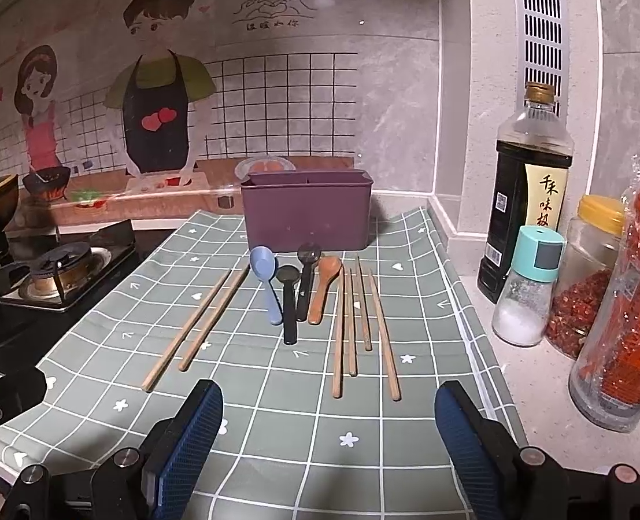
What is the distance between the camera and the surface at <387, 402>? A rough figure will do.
approx. 26 cm
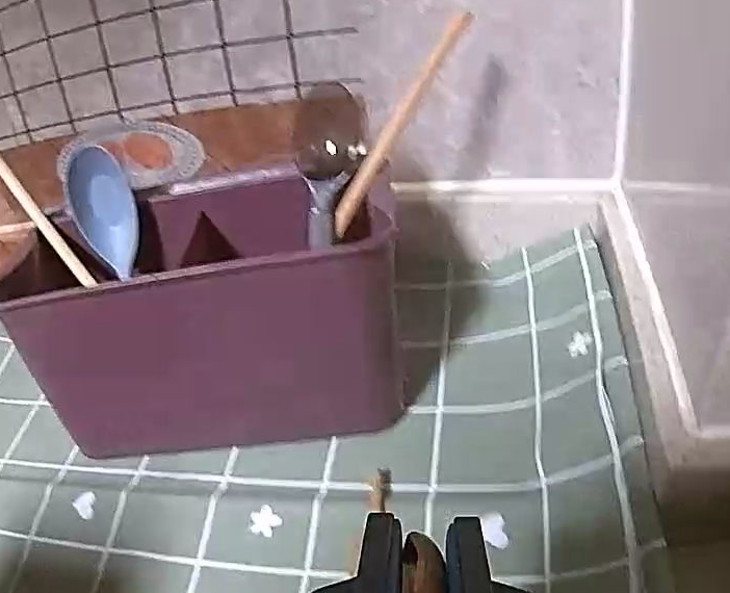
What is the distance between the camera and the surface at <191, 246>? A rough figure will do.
approx. 31 cm
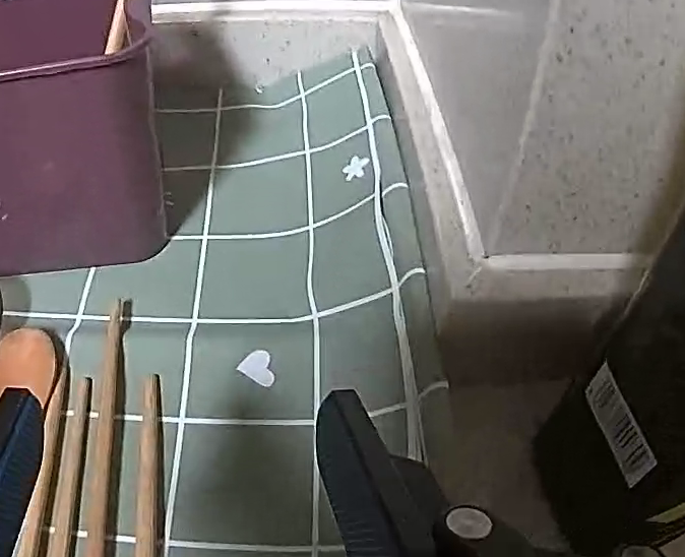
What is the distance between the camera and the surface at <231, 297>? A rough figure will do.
approx. 26 cm
